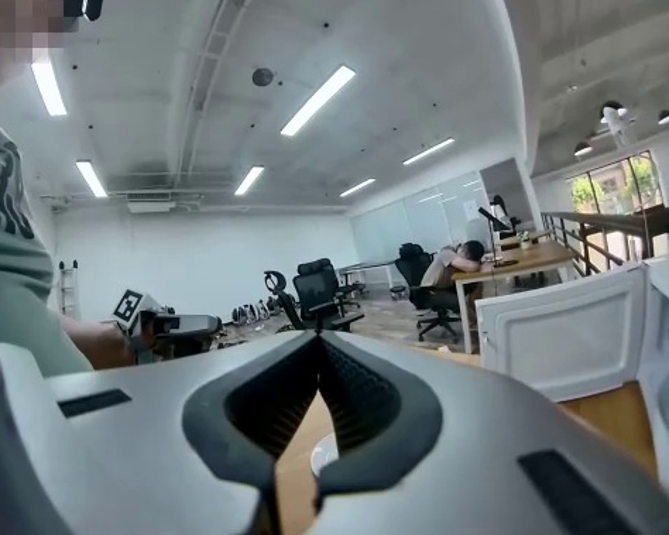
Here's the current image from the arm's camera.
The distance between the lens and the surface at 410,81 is 260.7cm.
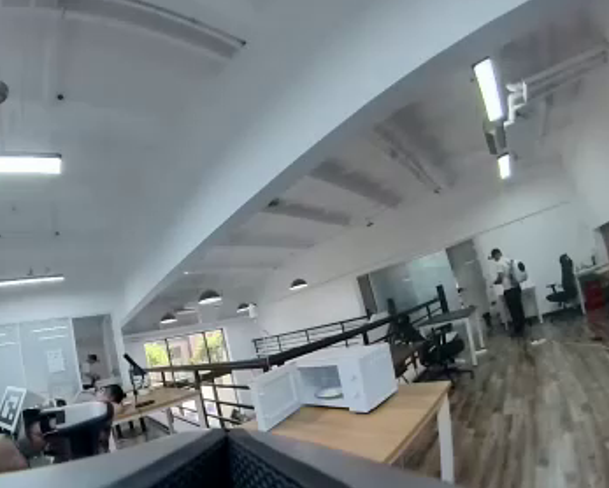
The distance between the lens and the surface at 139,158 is 297.3cm.
